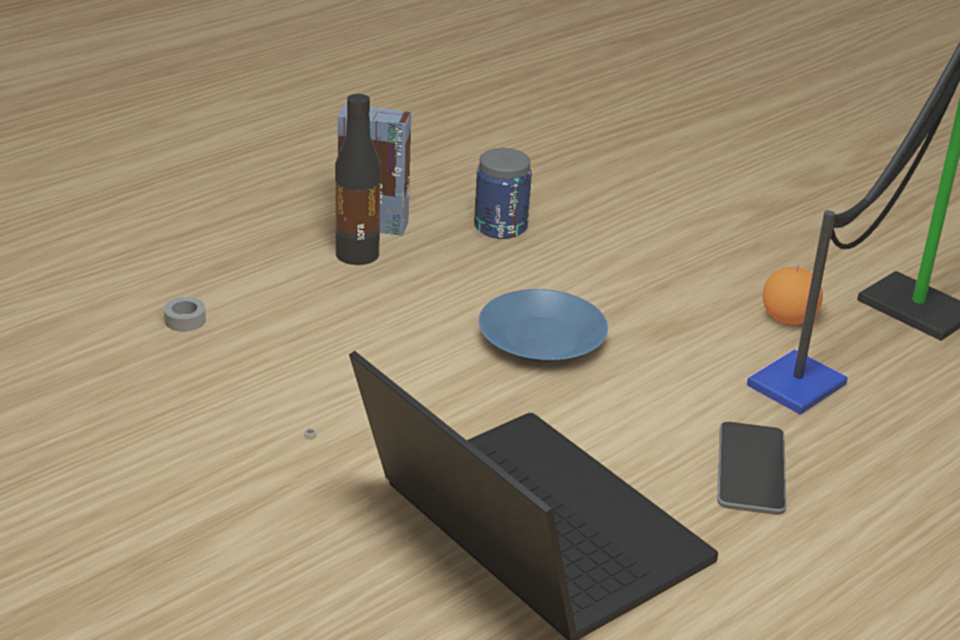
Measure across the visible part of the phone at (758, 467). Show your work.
True span ≈ 7.6 cm
Edge pixels: (718, 466), (785, 469)
Span in pixels = √((785 - 718)² + (469 - 466)²) = 67 px
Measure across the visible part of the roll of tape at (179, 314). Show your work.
True span ≈ 5.1 cm
Edge pixels: (164, 314), (205, 314)
Span in pixels = 205 - 164 = 41 px
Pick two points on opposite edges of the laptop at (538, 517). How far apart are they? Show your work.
True span ≈ 37.1 cm
Edge pixels: (356, 380), (648, 600)
Span in pixels = √((648 - 356)² + (600 - 380)²) = 366 px
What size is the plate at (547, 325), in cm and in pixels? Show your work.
True span ≈ 16.1 cm
Edge pixels: (479, 325), (607, 325)
Span in pixels = 607 - 479 = 128 px
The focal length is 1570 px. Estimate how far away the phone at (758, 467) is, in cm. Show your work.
Distance from the camera = focal length · true span / span in pixels = 1570 · 7.6 / 67 = 178.1 cm
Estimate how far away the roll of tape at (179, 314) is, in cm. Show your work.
Distance from the camera = focal length · true span / span in pixels = 1570 · 5.1 / 41 = 195.3 cm
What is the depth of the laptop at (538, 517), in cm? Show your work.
Distance from the camera = focal length · true span / span in pixels = 1570 · 37.1 / 366 = 159.1 cm
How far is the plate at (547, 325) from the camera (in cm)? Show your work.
Distance from the camera = focal length · true span / span in pixels = 1570 · 16.1 / 128 = 197.5 cm
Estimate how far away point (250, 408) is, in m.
1.822
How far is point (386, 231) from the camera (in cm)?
217.8
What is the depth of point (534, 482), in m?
1.712
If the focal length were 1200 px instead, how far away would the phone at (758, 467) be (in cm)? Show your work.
Distance from the camera = focal length · true span / span in pixels = 1200 · 7.6 / 67 = 136.1 cm
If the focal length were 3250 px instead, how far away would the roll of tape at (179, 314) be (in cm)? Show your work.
Distance from the camera = focal length · true span / span in pixels = 3250 · 5.1 / 41 = 404.3 cm
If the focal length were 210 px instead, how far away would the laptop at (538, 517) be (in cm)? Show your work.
Distance from the camera = focal length · true span / span in pixels = 210 · 37.1 / 366 = 21.3 cm
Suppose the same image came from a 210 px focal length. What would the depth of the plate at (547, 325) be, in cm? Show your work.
Distance from the camera = focal length · true span / span in pixels = 210 · 16.1 / 128 = 26.4 cm
